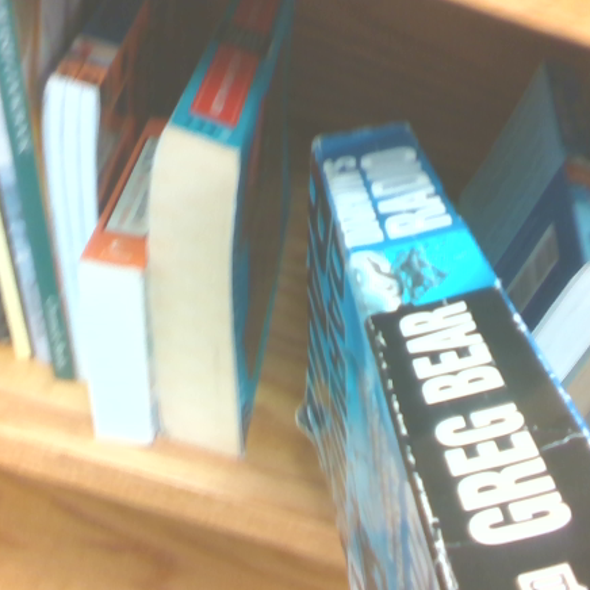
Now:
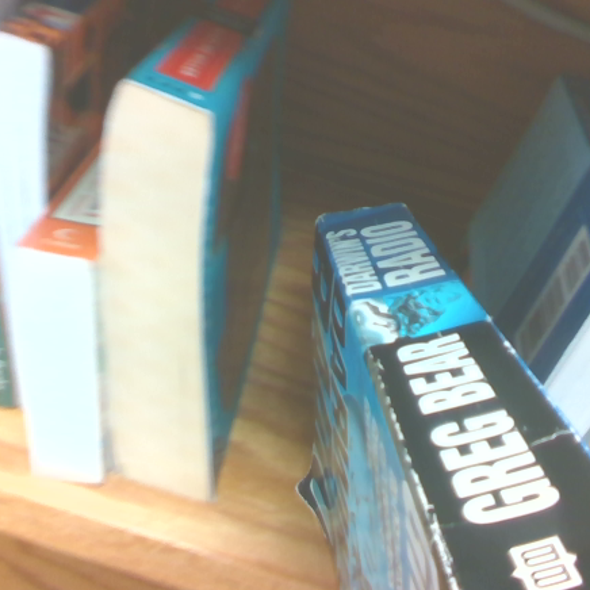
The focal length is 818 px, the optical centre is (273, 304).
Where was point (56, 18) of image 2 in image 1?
[100, 55]
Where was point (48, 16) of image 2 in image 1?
[93, 54]
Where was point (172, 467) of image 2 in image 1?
[209, 429]
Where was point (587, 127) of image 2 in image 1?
[563, 123]
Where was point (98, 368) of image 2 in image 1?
[146, 352]
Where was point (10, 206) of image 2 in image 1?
[69, 220]
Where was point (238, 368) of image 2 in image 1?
[260, 340]
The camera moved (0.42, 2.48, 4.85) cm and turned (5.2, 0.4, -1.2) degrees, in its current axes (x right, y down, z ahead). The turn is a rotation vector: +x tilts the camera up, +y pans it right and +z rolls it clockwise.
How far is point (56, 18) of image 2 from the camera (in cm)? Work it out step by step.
Match in image 1: (100, 55)
Lens distortion: small
Corrected for the turn = (100, 55) rotated by (-5.2, -0.4, 1.2) degrees = (102, 130)
Shift in y = 130 - 18 = 112 px
Pixels from centre = 130 - 304 = -174 px
Depth = (focal length * move down - pixels from centre * move ahead) / shift = (818 * 2.48 - (-174) * 4.85) / 112 = (2028.64 - (-843.9)) / 112 = 2872.54 / 112 = 25.6 cm
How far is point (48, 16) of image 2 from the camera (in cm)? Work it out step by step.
Match in image 1: (93, 54)
Lens distortion: small
Corrected for the turn = (93, 54) rotated by (-5.2, -0.4, 1.2) degrees = (96, 129)
Shift in y = 129 - 16 = 113 px
Pixels from centre = 129 - 304 = -175 px
Depth = (focal length * move down - pixels from centre * move ahead) / shift = (818 * 2.48 - (-175) * 4.85) / 113 = (2028.64 - (-848.75)) / 113 = 2877.39 / 113 = 25.5 cm
